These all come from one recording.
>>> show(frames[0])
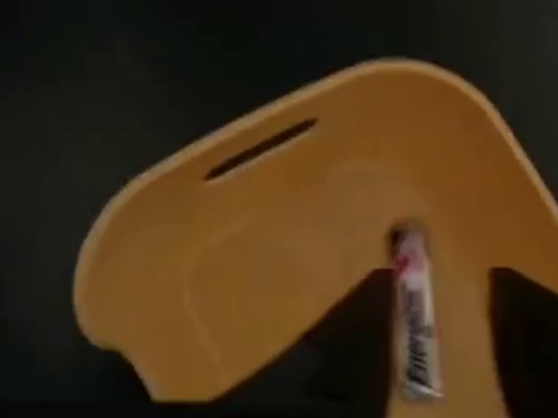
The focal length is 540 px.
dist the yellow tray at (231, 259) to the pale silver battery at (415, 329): 62 millimeters.
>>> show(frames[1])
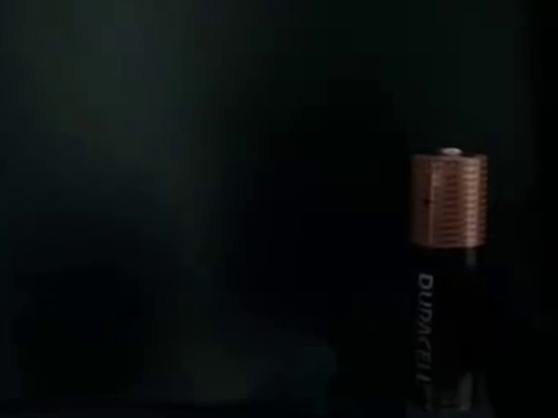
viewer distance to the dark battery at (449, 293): 94 millimeters.
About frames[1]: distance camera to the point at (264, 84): 97 millimeters.
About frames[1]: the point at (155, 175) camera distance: 101 millimeters.
